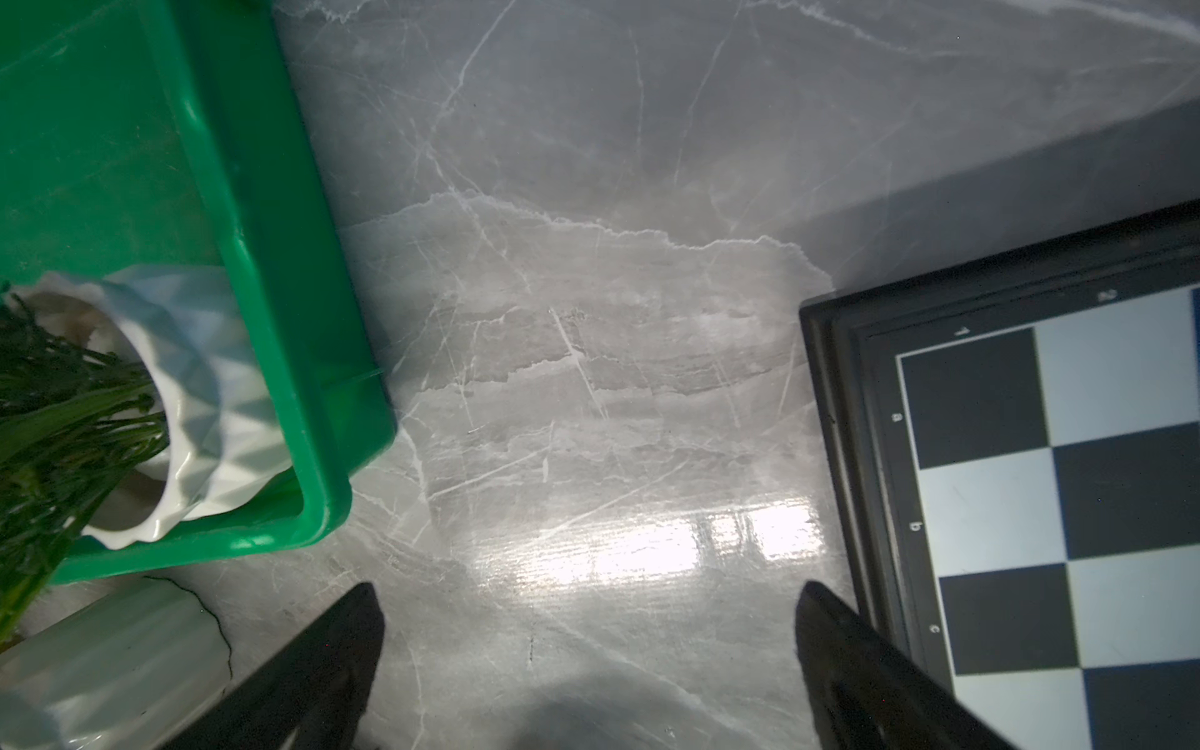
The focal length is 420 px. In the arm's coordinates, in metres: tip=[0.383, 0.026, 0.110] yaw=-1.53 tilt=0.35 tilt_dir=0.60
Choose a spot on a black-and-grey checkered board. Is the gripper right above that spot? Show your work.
Black-and-grey checkered board: at (1056, 410)
Where the gripper would land: (632, 449)
Offset right in the image ≈ 0.129 m
Offset up in the image ≈ 0.035 m
Image right, in the arm's axes = (cos(yaw), sin(yaw)) = (cos(-1.53), sin(-1.53)) = (0.041, -0.999)
Image up, in the arm's axes = (-sin(yaw), cos(yaw)) = (0.999, 0.041)
Move = offset right · image right + offset up · image up = 0.129 · (0.041, -0.999) + 0.035 · (0.999, 0.041) = (0.040, -0.127) m
Target = tip + move = (0.383, 0.026) + (0.040, -0.127) = (0.423, -0.101) m
Distance to move = √(0.040² + (-0.127)²) = 0.133 m
Lined up (within 0.02 m)? 0.133 ≥ 0.02, so no
